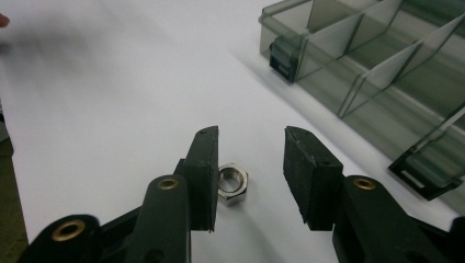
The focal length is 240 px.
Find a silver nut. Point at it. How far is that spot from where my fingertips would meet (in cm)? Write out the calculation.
Where the fingertips would meet: at (250, 145), depth: about 11.2 cm
Silver nut: at (231, 172), depth: about 14.5 cm
Forward = object depth - fingertip depth = 14.5 - 11.2 = 3.3 cm
Right of the fingertips: about -0.9 cm
Down from the fingertips: about 1.9 cm
Straight-line distance = sqrt(forward^2 + right^2 + down^2) = sqrt(3.3^2 + (-0.9)^2 + 1.9^2) = 3.9 cm
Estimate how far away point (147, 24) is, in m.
0.254
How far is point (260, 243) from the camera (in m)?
0.128
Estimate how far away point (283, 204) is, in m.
0.140
